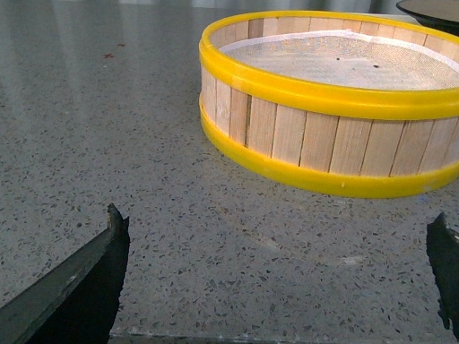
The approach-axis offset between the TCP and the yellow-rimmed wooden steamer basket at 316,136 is 4.0 inches.
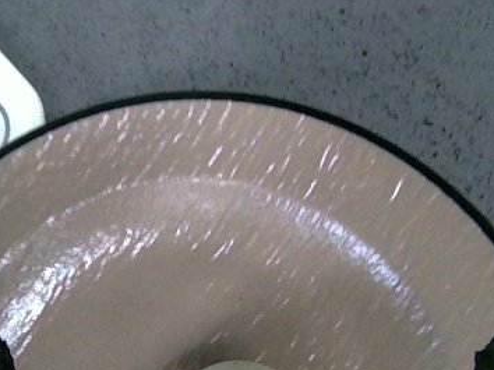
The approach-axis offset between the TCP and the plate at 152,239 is 3.5 inches.
